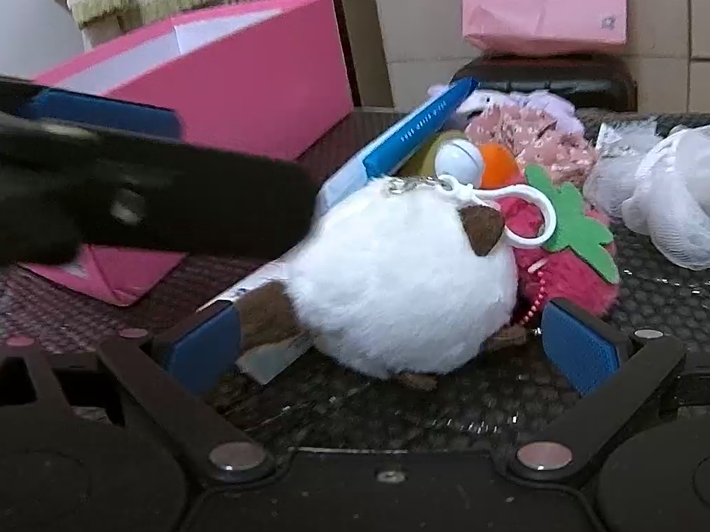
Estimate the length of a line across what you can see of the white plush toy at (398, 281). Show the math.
Physical size ≈ 8.0 cm
Opposite edges: (285, 269), (516, 295)
Size in pixels = √((516 - 285)² + (295 - 269)²) = 232 px
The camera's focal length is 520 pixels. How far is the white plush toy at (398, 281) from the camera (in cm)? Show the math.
Distance = focal length × physical size / size in pixels = 520 × 8.0 / 232 = 17.9 cm
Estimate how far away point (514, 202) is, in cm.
18.3
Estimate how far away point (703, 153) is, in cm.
19.9
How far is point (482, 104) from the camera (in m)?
0.34
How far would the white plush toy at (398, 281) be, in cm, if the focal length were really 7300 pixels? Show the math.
Distance = focal length × physical size / size in pixels = 7300 × 8.0 / 232 = 251.7 cm
